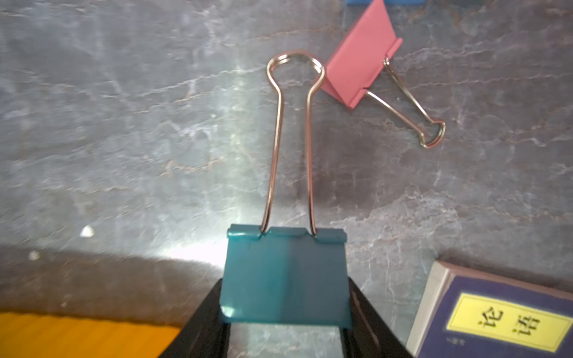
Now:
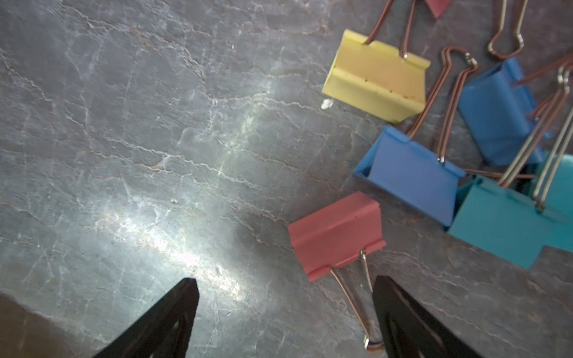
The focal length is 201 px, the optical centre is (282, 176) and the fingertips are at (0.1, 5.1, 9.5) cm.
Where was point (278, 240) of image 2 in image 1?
[312, 99]
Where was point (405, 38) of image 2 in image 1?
out of view
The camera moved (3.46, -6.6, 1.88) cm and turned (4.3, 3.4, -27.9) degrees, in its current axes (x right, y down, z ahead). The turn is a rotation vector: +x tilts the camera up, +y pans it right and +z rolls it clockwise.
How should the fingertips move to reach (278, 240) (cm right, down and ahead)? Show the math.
Same point in image 1: (312, 99)
Lens distortion: small, but non-square pixels can throw off triangulation
Depth by eye ≈ 13.1 cm
Right of the camera ≈ -0.3 cm
Down from the camera ≈ 3.9 cm
From the fingertips = (right, down, depth) - fingertips = (-0.3, 3.9, 13.1) - (0.1, 5.1, 9.5) = (-0.4, -1.2, 3.6) cm
Between the fingers? no
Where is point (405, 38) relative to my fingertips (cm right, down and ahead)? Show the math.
Same point in image 1: out of view, so can't triangulate
Depth by eye ≈ 12.2 cm
Right of the camera ≈ 7.4 cm
Down from the camera ≈ -7.8 cm
From the fingertips = (right, down, depth) - fingertips = (7.4, -7.8, 12.2) - (0.1, 5.1, 9.5) = (7.3, -12.9, 2.7) cm
Between the fingers? no
